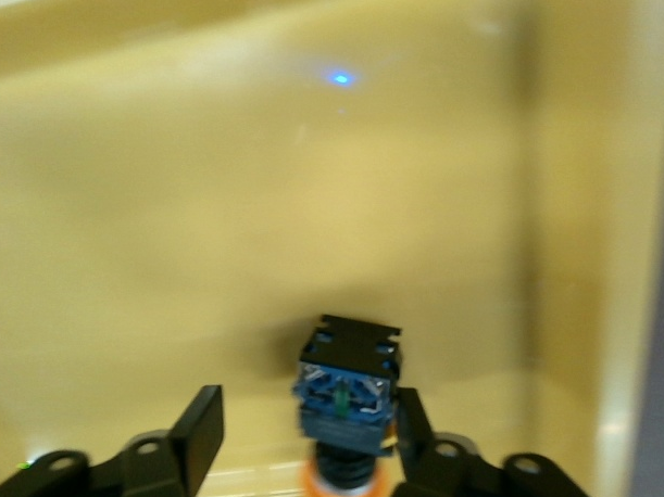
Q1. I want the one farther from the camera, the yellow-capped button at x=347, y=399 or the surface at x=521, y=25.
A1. The yellow-capped button at x=347, y=399

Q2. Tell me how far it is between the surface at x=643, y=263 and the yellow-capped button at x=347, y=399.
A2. 113 millimetres

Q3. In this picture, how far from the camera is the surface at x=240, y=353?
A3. 189 millimetres

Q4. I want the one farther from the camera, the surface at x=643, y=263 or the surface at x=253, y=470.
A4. The surface at x=253, y=470

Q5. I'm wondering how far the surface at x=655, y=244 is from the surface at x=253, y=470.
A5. 214 millimetres

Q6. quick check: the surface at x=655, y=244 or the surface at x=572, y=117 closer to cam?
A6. The surface at x=572, y=117

